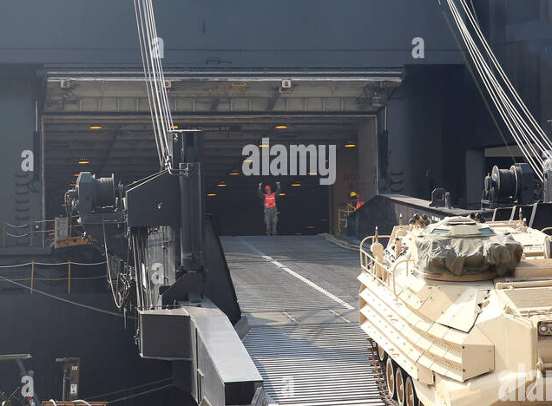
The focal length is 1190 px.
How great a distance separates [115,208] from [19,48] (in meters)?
9.02

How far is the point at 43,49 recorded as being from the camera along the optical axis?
3000cm

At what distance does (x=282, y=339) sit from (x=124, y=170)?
25984 mm

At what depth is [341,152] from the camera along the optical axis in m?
40.3

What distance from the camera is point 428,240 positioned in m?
14.3

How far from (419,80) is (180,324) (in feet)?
50.0

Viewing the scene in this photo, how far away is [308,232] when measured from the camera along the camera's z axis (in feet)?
159

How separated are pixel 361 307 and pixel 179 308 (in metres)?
3.95

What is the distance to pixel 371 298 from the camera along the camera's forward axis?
17.0 m

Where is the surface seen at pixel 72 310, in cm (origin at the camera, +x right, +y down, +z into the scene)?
(-476, 251, 2777)

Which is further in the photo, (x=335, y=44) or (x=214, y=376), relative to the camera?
(x=335, y=44)

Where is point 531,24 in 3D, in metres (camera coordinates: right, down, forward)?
(6.61, -4.61, 30.57)

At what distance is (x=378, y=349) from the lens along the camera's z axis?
17.2 metres

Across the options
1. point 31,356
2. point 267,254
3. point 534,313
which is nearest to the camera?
point 534,313

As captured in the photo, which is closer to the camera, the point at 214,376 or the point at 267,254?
the point at 214,376

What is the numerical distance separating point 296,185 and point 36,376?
2156 cm

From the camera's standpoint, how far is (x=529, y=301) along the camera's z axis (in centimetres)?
1305

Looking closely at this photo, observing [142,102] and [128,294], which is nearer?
[128,294]

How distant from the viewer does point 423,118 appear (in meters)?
33.1

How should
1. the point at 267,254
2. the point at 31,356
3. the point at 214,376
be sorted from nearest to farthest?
1. the point at 214,376
2. the point at 31,356
3. the point at 267,254

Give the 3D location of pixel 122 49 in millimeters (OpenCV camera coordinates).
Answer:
(-3910, -3910, 30308)

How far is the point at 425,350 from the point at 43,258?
56.8 ft

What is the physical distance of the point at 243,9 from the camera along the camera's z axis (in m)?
30.9
